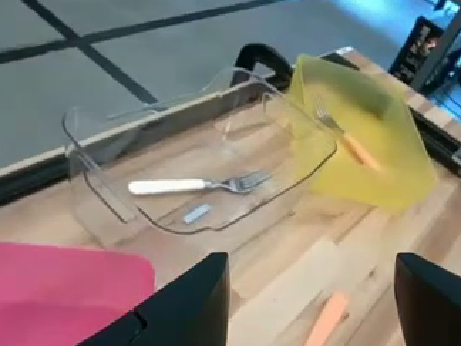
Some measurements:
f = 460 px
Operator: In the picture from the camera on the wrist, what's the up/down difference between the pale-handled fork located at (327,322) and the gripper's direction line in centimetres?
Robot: down by 22.6
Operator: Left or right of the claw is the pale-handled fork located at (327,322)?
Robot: right
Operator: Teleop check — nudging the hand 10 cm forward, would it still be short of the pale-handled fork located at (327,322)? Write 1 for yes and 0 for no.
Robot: 1
